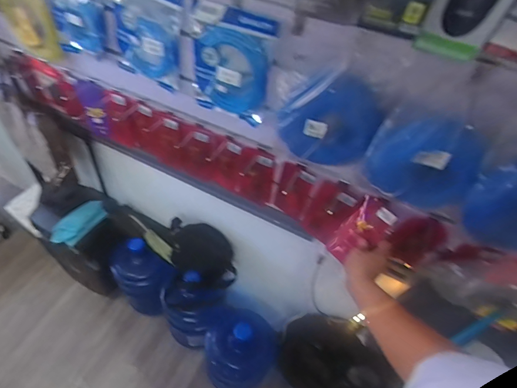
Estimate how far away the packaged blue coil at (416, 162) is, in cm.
58.1
